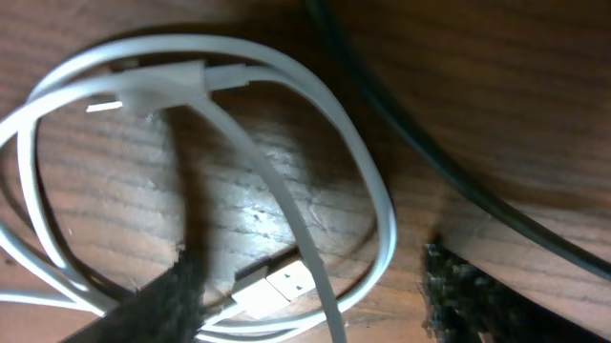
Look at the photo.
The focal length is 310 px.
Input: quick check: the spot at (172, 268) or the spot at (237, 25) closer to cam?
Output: spot at (237, 25)
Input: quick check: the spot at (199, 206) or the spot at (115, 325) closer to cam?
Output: spot at (115, 325)
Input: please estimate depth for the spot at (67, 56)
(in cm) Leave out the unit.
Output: 6.6
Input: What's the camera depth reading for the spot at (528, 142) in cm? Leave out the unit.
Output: 7.8
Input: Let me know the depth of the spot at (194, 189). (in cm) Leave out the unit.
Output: 8.3
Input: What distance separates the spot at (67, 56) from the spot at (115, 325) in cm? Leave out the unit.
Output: 5.8
